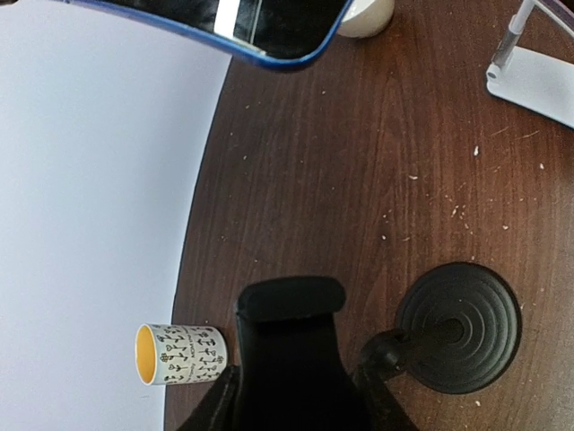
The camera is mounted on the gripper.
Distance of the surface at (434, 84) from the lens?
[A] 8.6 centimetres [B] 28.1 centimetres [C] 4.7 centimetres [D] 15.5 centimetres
B
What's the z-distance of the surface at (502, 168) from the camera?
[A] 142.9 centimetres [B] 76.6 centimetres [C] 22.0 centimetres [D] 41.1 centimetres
C
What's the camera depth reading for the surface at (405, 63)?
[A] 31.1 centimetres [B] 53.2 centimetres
A
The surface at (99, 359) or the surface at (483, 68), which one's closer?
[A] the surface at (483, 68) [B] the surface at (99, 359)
A
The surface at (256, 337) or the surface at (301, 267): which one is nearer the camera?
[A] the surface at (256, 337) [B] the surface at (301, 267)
A
